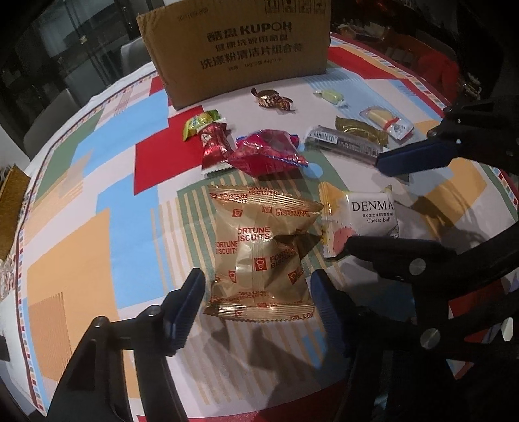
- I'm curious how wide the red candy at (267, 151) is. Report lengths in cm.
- 4.9 cm wide.
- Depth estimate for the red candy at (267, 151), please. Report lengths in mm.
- Maybe 127 mm.
